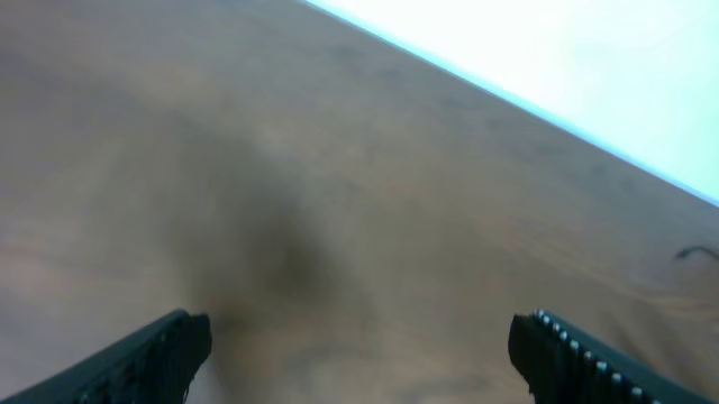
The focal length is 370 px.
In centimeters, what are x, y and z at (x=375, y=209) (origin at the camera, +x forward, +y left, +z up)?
(44.0, -1.6, -0.8)

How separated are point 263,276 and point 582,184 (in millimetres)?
580

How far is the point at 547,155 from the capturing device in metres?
0.65

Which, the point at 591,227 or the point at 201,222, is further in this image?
the point at 591,227

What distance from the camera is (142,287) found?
30.2cm

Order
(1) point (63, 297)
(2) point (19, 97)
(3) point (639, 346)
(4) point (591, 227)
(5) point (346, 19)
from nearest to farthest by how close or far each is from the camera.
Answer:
(1) point (63, 297), (2) point (19, 97), (3) point (639, 346), (4) point (591, 227), (5) point (346, 19)

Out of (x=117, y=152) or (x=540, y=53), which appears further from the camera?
(x=540, y=53)

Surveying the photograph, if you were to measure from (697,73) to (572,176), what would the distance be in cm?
25.7

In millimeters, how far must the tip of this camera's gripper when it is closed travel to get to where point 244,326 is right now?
255

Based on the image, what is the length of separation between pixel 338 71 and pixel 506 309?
40.4 cm

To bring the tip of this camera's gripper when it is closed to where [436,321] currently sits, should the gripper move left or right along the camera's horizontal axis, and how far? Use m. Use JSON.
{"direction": "right", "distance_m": 0.081}

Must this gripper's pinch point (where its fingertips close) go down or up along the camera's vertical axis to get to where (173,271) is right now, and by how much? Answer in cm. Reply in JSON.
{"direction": "down", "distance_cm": 2.6}

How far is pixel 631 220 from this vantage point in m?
0.65

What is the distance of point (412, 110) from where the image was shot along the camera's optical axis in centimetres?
56.9

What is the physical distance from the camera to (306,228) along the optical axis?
391 mm

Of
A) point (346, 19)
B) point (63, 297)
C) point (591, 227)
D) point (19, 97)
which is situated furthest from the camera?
point (346, 19)

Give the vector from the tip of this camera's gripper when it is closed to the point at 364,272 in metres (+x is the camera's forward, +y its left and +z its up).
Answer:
(0.295, -0.003, -0.040)

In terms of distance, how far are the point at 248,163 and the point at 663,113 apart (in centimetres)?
74.7

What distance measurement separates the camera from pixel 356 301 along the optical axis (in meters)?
0.37

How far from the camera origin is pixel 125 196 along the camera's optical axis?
1.099 feet

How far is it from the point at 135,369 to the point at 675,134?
0.92 m

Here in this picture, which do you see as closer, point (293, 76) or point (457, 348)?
point (457, 348)

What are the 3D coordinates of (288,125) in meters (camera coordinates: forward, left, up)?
(0.457, 0.093, 0.097)

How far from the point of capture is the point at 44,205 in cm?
30.6

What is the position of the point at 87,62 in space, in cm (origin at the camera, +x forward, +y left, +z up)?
(39.5, 30.1, 15.4)

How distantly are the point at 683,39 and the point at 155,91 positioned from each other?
772 millimetres

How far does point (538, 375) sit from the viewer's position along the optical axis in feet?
0.29
